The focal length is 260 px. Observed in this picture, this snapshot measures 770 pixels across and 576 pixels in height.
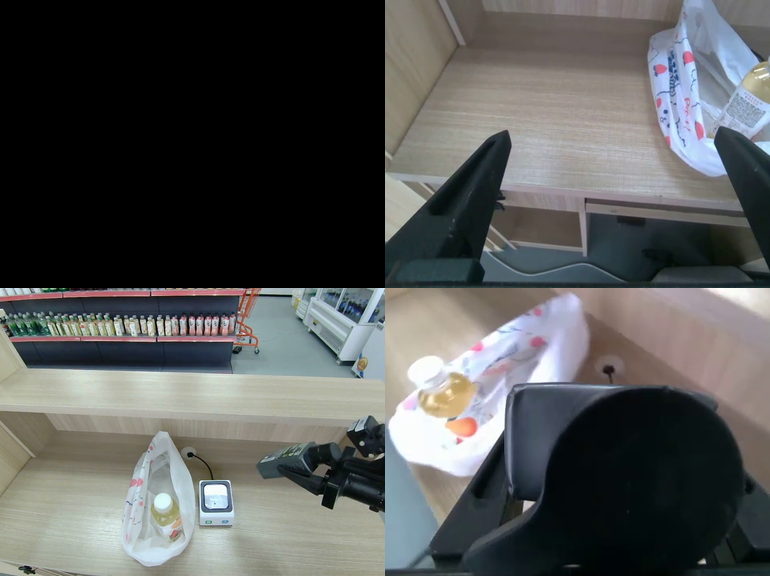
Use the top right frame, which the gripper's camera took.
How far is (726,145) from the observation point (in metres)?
0.116

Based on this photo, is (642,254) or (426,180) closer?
(426,180)

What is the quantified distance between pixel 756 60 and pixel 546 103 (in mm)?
390

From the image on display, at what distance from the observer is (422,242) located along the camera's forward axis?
0.238ft

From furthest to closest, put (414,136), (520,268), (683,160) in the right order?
1. (520,268)
2. (414,136)
3. (683,160)

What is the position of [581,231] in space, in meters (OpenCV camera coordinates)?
(0.013, 0.239, 0.706)

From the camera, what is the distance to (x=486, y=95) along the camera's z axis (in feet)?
1.672

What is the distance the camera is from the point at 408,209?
581mm

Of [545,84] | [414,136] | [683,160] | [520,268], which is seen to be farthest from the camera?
[520,268]

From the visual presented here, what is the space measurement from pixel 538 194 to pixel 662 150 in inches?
9.07

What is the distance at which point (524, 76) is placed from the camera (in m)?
0.539

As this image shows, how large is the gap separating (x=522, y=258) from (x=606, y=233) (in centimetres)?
33.5

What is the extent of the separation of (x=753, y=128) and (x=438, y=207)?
422mm

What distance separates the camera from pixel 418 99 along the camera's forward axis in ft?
1.619

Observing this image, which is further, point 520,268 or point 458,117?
point 520,268

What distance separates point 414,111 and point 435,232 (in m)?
0.490

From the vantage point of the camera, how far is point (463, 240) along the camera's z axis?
8.3 cm

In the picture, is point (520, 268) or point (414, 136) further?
point (520, 268)

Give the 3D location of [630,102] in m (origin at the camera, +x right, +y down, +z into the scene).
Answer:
(0.103, -0.079, 0.499)

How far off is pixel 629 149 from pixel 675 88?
0.418 ft

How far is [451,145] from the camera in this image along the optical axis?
44.5 cm

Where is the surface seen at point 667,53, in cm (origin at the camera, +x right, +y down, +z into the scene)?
(17.0, -17.3, 49.1)

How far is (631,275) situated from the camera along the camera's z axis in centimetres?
93.9
